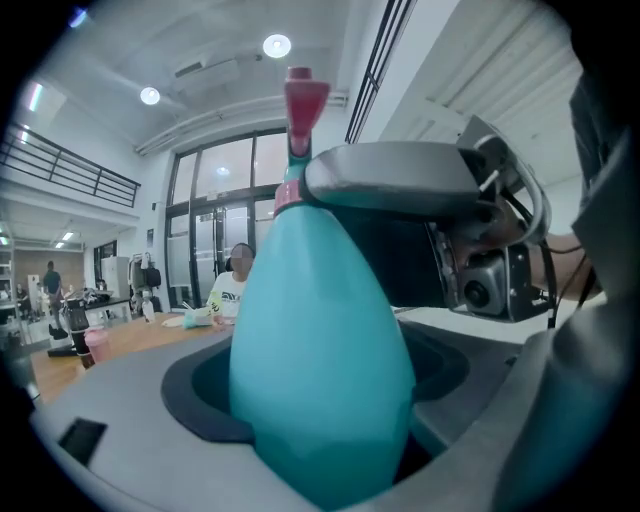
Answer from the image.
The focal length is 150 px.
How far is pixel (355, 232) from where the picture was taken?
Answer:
10.1 centimeters
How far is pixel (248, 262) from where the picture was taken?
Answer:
119.1 centimeters
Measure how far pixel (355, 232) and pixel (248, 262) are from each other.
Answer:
126.3 centimeters
